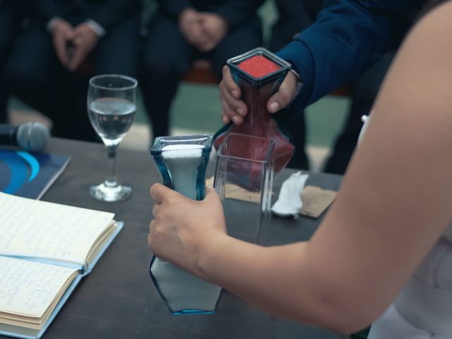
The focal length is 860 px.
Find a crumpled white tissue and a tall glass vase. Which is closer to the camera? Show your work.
Crumpled white tissue: at (290, 196), depth ≈ 120.3 cm
Tall glass vase: at (190, 183), depth ≈ 95.8 cm
Depths: 95.8 < 120.3
Answer: tall glass vase
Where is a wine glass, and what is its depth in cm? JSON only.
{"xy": [111, 125], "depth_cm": 121.9}
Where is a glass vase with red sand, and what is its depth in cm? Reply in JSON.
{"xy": [256, 97], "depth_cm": 109.4}
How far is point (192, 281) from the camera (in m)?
0.970
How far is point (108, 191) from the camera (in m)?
1.222
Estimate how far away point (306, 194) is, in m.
1.253
